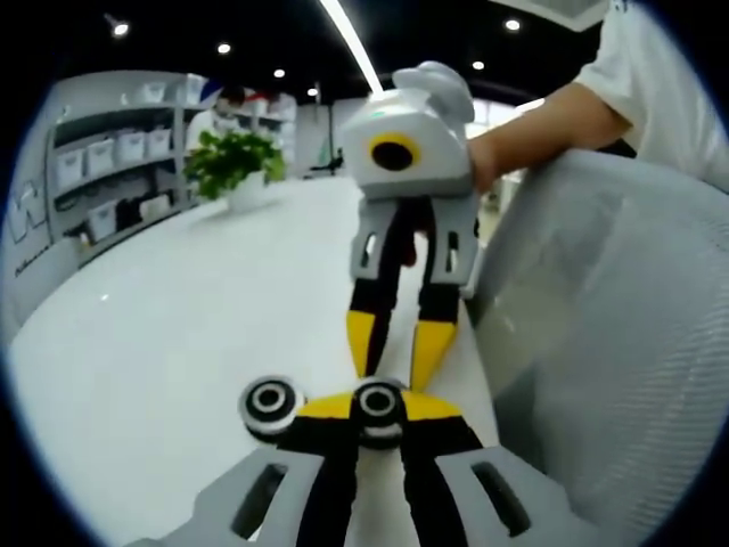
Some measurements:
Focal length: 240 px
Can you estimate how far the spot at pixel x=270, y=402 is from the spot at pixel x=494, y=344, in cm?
about 19.2 cm

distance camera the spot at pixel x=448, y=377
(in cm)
about 15.7 cm

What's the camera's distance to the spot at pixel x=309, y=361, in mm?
about 173 mm

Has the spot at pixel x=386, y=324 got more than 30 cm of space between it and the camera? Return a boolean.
false

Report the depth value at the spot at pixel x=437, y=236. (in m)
about 0.142 m

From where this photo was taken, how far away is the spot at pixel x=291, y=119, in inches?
about 145.4 in

